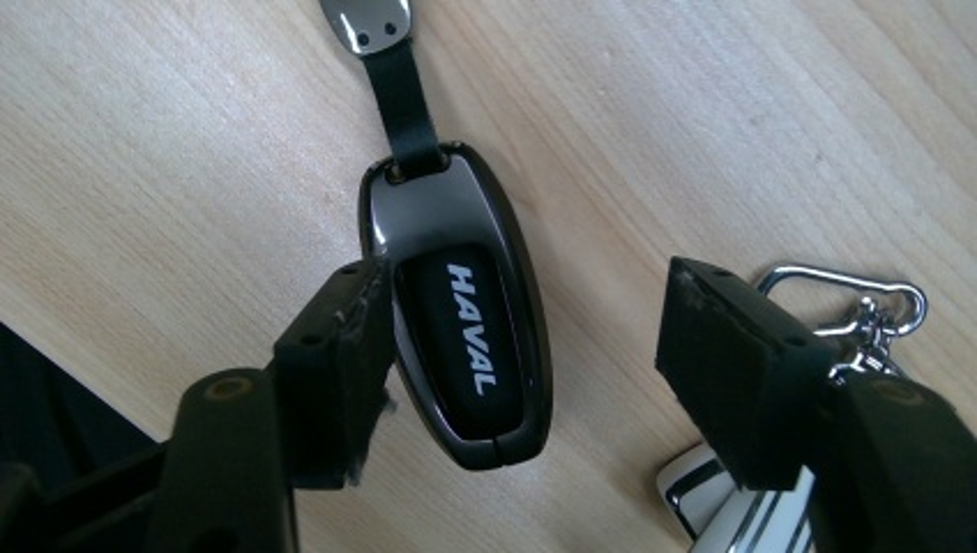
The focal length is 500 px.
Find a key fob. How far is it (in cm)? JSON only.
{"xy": [438, 224], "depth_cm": 11.7}
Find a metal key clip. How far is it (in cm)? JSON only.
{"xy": [874, 326], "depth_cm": 13.6}
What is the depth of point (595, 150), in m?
0.130
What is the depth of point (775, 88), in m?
0.126
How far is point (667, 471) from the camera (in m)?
0.150
